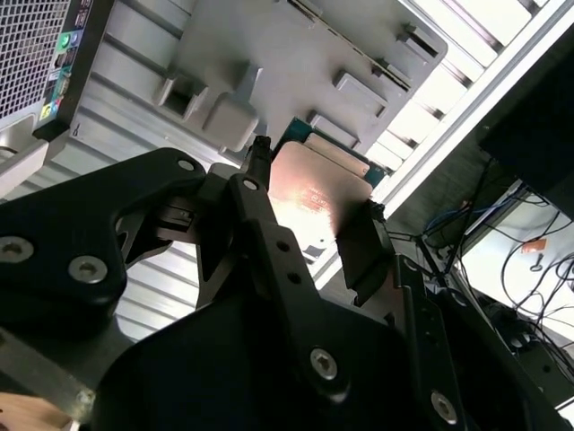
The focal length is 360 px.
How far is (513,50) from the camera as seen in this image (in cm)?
34.3

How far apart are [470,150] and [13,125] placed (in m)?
1.38

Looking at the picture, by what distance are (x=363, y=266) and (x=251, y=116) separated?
0.14 meters

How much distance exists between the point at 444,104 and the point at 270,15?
0.20 m

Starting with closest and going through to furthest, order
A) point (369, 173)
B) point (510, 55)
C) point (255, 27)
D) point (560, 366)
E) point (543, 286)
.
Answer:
point (369, 173) < point (255, 27) < point (510, 55) < point (543, 286) < point (560, 366)

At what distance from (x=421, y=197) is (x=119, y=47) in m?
1.30

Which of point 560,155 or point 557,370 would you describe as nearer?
point 560,155

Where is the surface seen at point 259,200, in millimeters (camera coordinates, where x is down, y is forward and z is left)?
(-4, 103, 7)

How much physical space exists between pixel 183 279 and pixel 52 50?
313 millimetres

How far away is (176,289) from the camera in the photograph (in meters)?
0.51

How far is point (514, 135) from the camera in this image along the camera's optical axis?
1.17 m

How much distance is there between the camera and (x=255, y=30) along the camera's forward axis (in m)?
0.32

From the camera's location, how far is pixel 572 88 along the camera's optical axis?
1.06 metres

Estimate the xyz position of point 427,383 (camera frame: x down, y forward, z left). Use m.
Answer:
(0.033, 0.070, -0.028)

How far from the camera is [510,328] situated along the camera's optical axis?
1.72 meters

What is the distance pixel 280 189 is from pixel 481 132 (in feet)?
4.47

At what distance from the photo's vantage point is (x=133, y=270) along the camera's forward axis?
1.591ft

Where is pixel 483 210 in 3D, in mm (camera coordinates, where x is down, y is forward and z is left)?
(-11, 1198, -672)

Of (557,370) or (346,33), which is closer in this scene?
(346,33)

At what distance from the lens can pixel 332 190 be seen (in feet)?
0.47

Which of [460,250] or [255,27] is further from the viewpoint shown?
[460,250]

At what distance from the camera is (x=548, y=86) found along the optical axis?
1.13 m

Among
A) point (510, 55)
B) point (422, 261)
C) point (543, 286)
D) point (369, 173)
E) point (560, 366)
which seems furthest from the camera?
point (560, 366)
